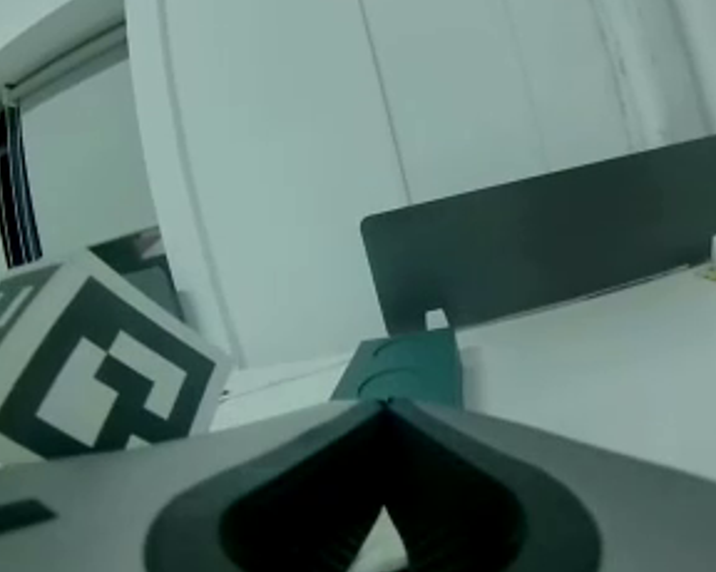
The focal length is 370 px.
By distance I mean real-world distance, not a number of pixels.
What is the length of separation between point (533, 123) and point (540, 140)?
0.040 m

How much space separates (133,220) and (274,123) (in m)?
0.585

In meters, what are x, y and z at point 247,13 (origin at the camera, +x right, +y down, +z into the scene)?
(-0.265, -0.601, 0.701)

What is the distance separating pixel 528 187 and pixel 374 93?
14.60 inches

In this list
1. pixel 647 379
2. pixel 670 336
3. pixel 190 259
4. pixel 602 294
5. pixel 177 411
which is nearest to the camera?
pixel 177 411

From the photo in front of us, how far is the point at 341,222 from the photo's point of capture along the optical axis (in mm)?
784

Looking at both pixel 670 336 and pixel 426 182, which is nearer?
pixel 670 336

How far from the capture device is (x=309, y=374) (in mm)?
711

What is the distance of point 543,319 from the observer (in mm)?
640

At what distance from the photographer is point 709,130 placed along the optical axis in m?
0.596

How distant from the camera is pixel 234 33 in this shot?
2.349ft

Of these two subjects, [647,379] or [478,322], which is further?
[478,322]

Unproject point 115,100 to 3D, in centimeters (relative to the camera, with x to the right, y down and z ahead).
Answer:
(-75.1, -53.0, 95.9)

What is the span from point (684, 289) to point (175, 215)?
3.474ft

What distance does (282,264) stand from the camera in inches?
32.46

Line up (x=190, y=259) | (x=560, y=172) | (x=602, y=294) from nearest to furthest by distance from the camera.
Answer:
(x=560, y=172) < (x=602, y=294) < (x=190, y=259)

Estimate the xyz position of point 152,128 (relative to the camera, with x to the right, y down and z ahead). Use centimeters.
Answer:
(-48.6, -35.0, 77.6)

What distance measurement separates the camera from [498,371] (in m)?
0.528

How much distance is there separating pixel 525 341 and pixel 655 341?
200mm

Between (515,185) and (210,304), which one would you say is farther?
(210,304)

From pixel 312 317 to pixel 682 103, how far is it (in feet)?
3.288

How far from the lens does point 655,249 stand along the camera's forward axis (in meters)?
0.599

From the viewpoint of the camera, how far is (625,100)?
2.036ft
